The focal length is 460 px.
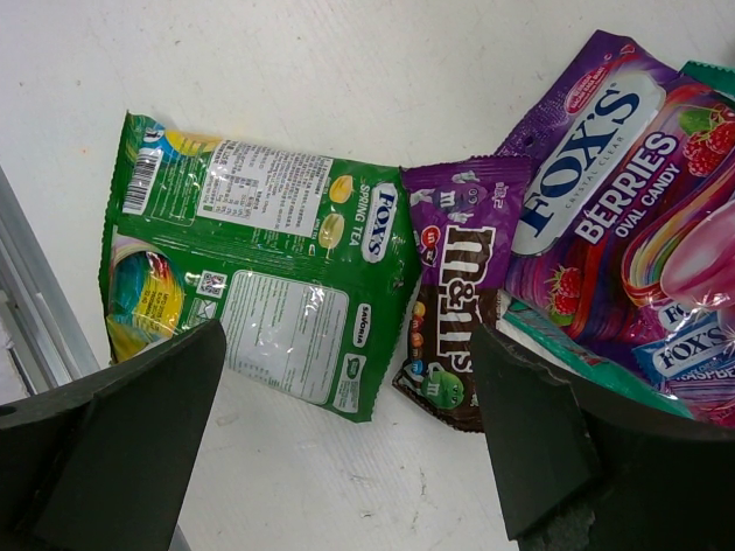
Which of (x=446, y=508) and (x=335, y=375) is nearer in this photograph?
(x=335, y=375)

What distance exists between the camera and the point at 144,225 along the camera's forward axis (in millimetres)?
223

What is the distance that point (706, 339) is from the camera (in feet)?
0.566

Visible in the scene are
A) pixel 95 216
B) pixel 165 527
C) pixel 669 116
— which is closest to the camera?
pixel 165 527

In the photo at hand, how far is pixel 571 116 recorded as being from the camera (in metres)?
0.226

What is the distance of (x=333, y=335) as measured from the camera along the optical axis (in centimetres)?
22.0

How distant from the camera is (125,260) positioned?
21.7 centimetres

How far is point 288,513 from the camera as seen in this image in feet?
0.834

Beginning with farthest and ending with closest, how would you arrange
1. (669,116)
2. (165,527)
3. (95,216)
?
(95,216), (669,116), (165,527)

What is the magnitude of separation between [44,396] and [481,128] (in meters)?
0.223

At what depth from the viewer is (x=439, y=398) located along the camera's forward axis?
0.225 m

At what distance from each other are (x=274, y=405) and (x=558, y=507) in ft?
0.642

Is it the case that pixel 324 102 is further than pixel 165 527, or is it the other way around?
pixel 324 102

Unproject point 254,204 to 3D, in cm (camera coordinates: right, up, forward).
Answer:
(-5.6, 3.5, 22.7)

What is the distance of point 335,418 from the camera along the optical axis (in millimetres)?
251

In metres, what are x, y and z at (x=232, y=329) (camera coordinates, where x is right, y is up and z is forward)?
(-0.063, -0.025, 0.213)

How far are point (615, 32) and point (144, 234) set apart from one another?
259mm

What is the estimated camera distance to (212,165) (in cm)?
23.1

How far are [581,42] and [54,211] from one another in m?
0.312

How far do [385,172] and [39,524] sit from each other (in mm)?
205

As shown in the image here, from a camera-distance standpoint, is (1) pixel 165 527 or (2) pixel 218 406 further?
(2) pixel 218 406

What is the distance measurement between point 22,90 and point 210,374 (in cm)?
25.5

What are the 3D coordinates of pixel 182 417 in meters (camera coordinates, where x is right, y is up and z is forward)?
(-0.047, -0.036, 0.115)
